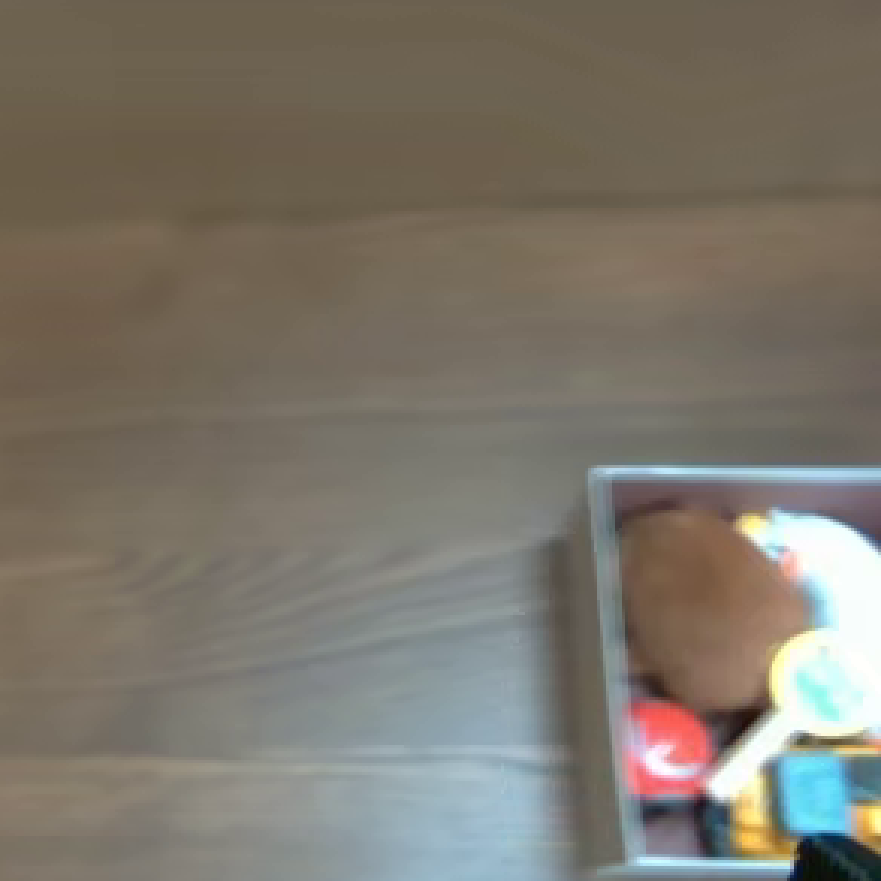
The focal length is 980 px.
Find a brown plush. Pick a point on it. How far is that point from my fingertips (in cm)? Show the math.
Where the fingertips would meet: pixel (303, 865), depth ≈ 9.5 cm
Brown plush: pixel (713, 604), depth ≈ 47.7 cm
Ahead = object depth - fingertip depth = 47.7 - 9.5 = 38.2 cm
Right of the fingertips ≈ 19.6 cm
Down from the fingertips ≈ 0.8 cm
Distance = sqrt(ahead^2 + right^2 + down^2) = sqrt(38.2^2 + 19.6^2 + 0.8^2) = 42.9 cm
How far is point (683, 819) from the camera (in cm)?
50.8
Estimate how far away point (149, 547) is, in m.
0.586
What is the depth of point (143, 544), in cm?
58.7
